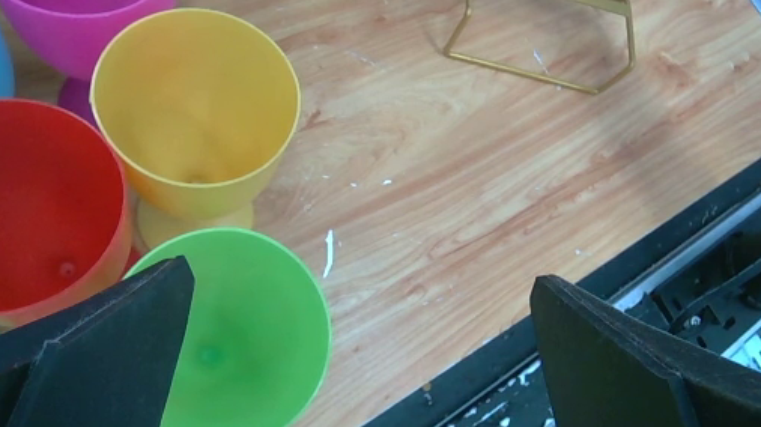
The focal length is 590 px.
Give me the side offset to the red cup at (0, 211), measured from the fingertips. Something like 6.5 in left.
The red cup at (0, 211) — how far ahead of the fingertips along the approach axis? About 3.3 in.
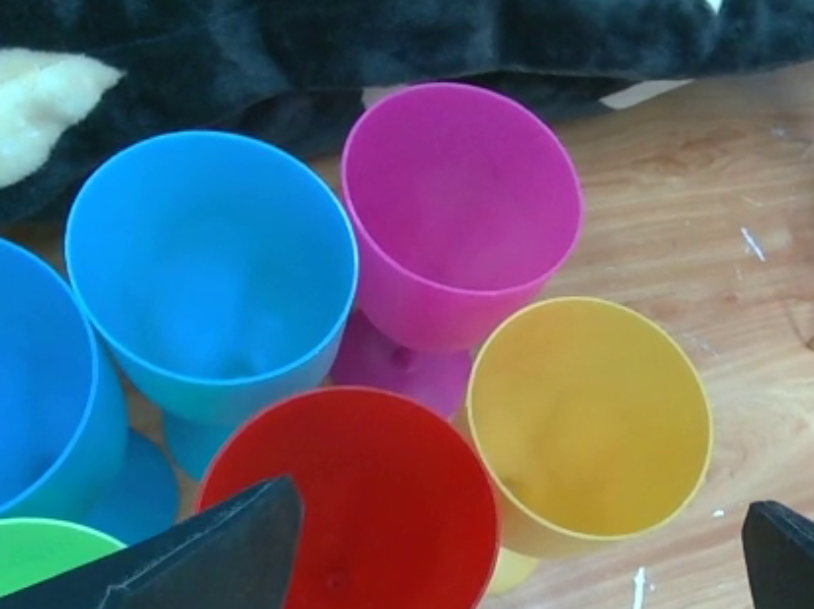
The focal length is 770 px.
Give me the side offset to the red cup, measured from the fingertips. Something like 2.3 in left.
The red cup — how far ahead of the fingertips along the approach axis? About 2.8 in.
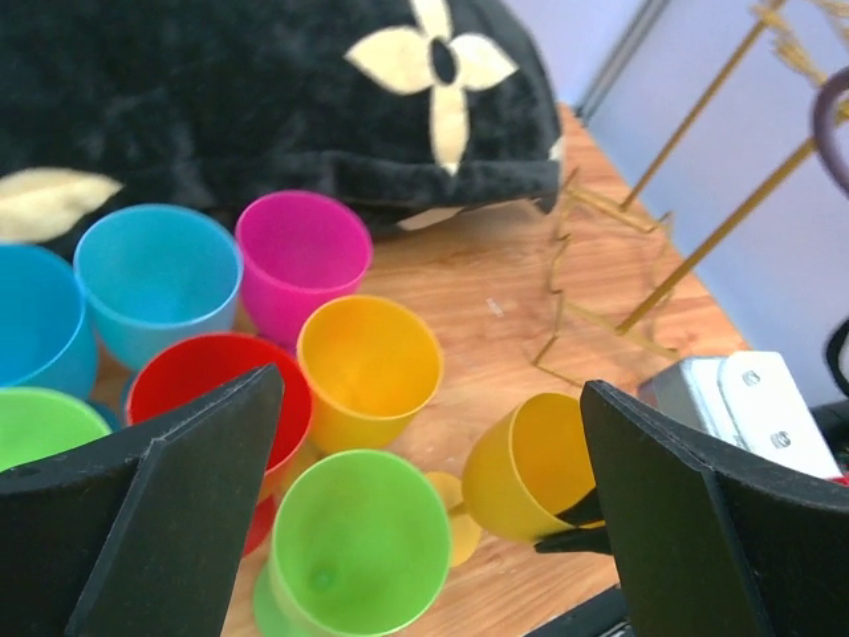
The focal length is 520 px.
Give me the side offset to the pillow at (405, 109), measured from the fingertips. Something like 1.1 in left.
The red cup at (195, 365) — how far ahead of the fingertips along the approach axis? About 2.9 in.
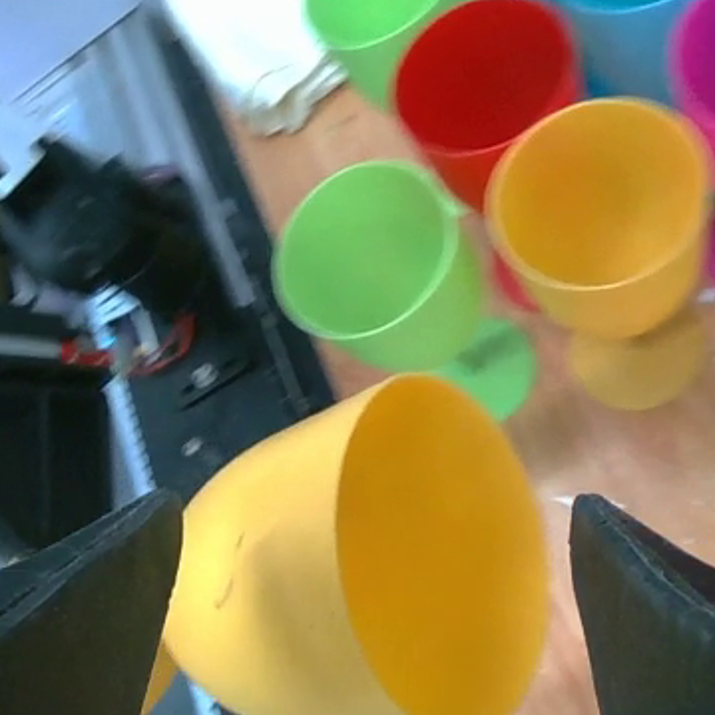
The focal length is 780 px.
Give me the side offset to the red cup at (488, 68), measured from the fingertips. Something like 1.8 in right.
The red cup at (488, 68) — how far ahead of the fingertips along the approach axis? About 11.3 in.
